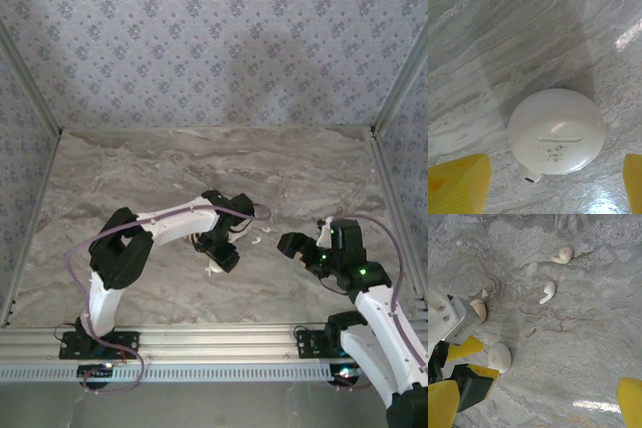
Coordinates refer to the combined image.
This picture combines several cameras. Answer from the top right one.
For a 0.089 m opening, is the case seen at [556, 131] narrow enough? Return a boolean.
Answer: True
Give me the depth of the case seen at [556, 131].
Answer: 9.4 cm.
